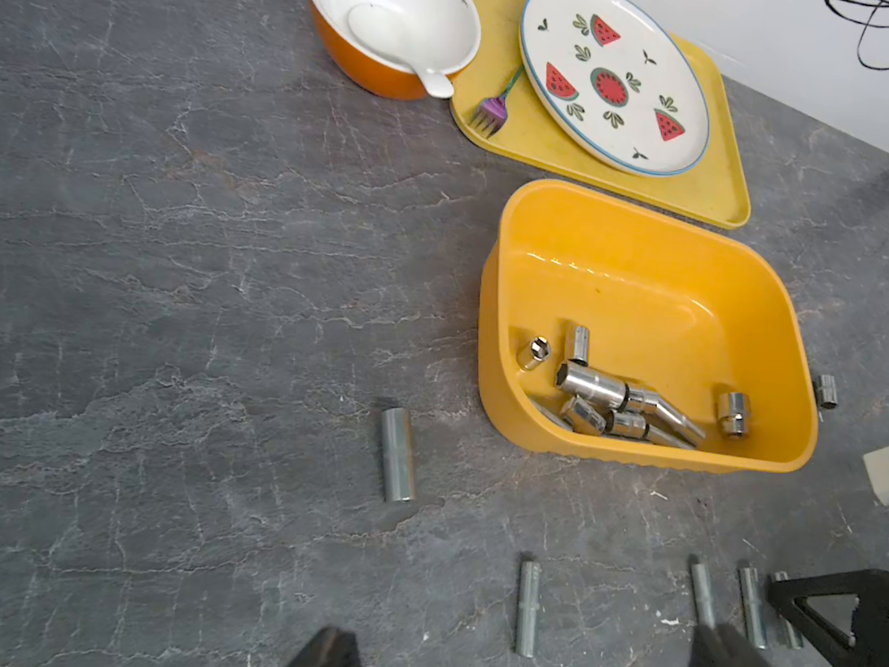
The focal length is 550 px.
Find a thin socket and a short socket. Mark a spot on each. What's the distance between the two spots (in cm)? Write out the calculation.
Thin socket: pixel (395, 419), depth ≈ 30.4 cm
Short socket: pixel (580, 379), depth ≈ 35.9 cm
Gap across the image ≈ 11.0 cm
Depth gap = 35.9 - 30.4 = 5.5 cm
Total distance = sqrt(gap across the image^2 + depth gap^2) = sqrt(11.0^2 + 5.5^2) = 12.3 cm
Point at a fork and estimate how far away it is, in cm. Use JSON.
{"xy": [488, 120], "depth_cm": 42.8}
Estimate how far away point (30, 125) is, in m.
0.288
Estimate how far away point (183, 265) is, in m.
0.297
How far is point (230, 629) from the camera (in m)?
0.249
